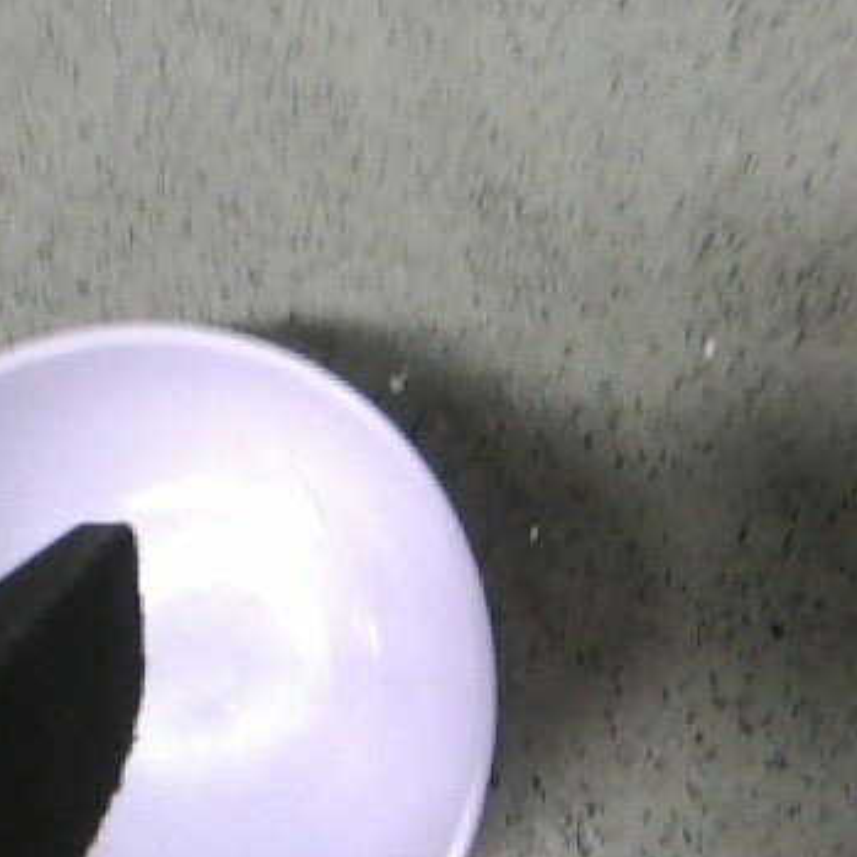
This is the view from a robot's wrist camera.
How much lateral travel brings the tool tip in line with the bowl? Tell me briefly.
Close to 4.3 centimetres left.
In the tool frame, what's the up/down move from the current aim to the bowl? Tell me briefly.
Approximately 10.7 centimetres down.
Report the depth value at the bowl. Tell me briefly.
It's 24.9 centimetres away.
